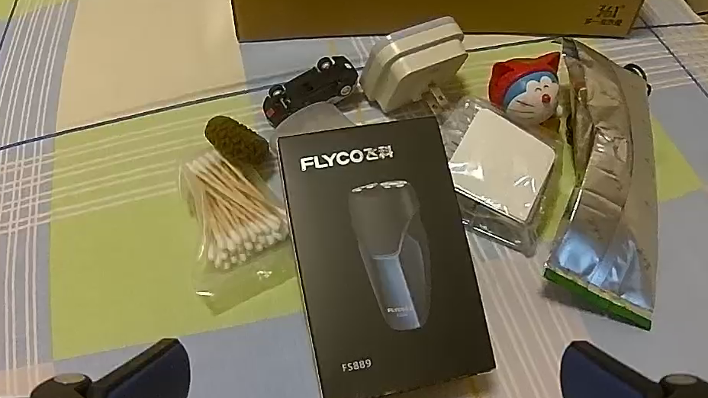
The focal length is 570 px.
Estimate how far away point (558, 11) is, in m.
0.426
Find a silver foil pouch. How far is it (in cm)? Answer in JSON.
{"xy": [608, 188], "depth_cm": 29.5}
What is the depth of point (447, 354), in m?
0.245
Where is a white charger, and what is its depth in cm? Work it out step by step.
Location: (413, 62)
Edges: (363, 93), (462, 31)
Apparent span = sqrt((462 - 363)^2 + (93 - 31)^2) = 117 px
Real span ≈ 7.7 cm
Distance from the camera = focal length * real span / apparent span = 570 * 7.7 / 117 = 37.5 cm
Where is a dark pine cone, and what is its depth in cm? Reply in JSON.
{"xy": [236, 137], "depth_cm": 32.4}
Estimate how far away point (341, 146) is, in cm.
26.6
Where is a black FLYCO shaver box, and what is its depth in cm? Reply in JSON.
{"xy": [387, 257], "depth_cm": 25.3}
